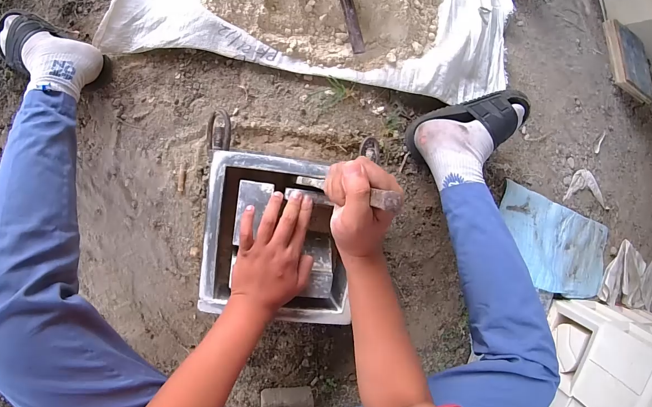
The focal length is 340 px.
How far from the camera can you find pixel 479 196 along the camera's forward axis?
55.1 cm

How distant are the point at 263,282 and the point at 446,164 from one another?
0.368 meters

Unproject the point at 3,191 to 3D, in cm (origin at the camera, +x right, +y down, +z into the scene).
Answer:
(-38.3, -2.8, 27.6)

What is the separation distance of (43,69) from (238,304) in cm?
47.4

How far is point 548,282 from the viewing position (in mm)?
758

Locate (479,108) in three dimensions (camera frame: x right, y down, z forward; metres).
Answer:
(0.306, -0.188, 0.604)

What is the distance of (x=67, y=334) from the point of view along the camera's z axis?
0.264 meters

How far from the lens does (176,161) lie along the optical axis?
0.560m

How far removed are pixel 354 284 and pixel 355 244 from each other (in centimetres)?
7.1

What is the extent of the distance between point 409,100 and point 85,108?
62.2 centimetres

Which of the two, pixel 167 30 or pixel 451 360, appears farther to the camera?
pixel 451 360

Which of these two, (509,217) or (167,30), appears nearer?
(167,30)

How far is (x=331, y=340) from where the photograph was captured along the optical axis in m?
0.667

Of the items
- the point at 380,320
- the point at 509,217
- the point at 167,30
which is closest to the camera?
the point at 380,320

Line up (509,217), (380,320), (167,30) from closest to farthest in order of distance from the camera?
(380,320) → (167,30) → (509,217)

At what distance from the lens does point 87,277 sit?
541mm

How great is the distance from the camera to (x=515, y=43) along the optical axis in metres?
0.711

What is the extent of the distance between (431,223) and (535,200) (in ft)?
1.078

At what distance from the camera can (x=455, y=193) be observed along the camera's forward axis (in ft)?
1.874

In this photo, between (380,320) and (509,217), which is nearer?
(380,320)

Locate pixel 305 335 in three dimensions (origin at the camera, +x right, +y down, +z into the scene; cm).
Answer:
(-3.4, 26.1, 64.7)

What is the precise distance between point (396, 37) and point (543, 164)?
0.506 m

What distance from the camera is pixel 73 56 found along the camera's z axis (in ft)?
1.341
